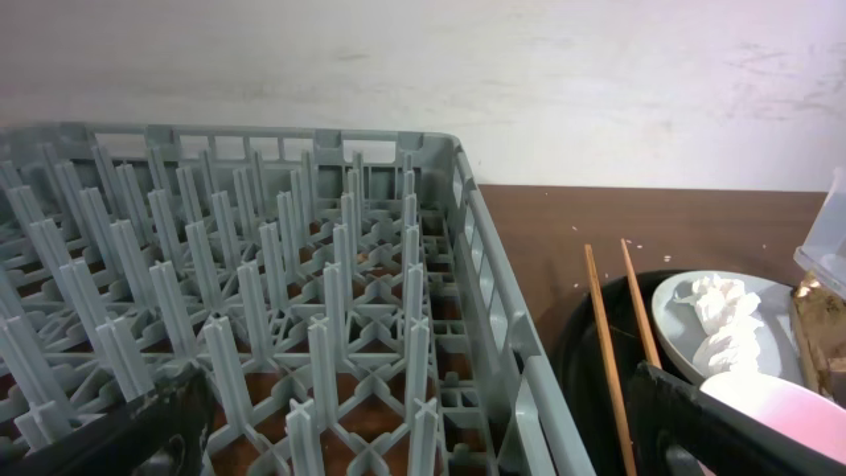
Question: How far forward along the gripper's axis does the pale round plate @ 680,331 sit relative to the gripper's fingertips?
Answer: 9in

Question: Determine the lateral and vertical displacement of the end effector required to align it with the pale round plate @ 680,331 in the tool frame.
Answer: 9in to the right; 6in down

